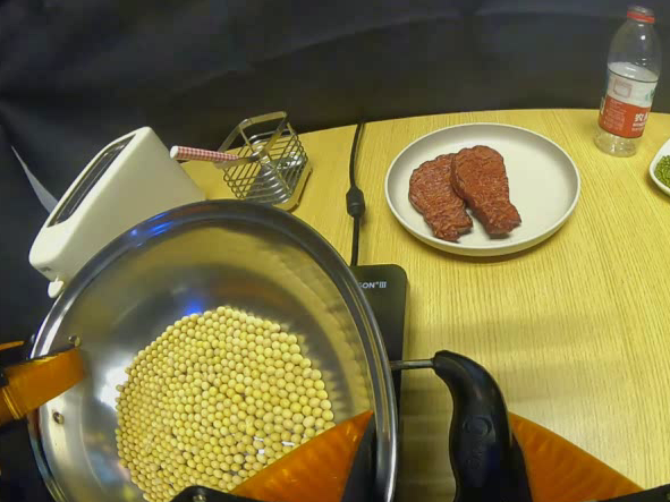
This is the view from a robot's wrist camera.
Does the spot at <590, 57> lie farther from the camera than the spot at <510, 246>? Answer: yes
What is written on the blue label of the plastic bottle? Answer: The label is red and white, not blue.
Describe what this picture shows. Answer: A metal pan of round yellow beans is held over a wooden table with a white toaster, a small wire basket, a plate with two pieces of meat, and a plastic bottle.
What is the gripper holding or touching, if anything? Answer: It appears to be holding a metal pan with soybean-like yellow beans in it.
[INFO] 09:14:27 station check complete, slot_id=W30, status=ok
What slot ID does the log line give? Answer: W30
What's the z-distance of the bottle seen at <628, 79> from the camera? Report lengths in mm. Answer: 258 millimetres
